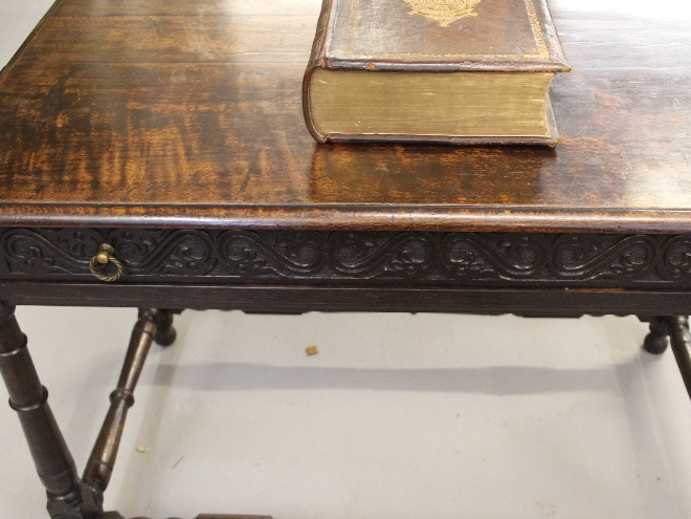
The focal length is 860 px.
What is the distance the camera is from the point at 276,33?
5.25 feet

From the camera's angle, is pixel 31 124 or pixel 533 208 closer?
pixel 533 208

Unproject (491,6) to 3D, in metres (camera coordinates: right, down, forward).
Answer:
(0.23, -0.40, 1.35)

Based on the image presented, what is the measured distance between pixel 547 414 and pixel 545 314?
244 mm

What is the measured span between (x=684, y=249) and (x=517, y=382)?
3.25ft

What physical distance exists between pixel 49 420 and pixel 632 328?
1.49 m

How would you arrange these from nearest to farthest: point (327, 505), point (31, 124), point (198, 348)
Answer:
point (31, 124) → point (327, 505) → point (198, 348)

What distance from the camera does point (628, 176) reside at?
1207 mm

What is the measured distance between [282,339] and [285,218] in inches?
46.1

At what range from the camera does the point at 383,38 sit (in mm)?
1252

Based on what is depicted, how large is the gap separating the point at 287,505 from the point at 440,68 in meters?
1.09

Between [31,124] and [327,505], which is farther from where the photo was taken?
[327,505]

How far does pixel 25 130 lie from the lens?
135 cm

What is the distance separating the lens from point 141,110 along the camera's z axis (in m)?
1.39

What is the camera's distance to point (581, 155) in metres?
1.25

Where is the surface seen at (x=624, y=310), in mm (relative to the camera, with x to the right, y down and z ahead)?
(429, 79, 1296)

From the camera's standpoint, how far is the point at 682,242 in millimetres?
1192

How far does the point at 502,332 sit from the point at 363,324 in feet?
1.23

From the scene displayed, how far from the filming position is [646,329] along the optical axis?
226 cm

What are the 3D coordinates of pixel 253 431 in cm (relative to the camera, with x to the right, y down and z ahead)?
(-22, 41, 204)

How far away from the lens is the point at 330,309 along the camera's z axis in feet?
4.50

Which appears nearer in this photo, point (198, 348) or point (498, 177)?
point (498, 177)

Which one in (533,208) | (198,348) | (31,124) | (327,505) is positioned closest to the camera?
(533,208)
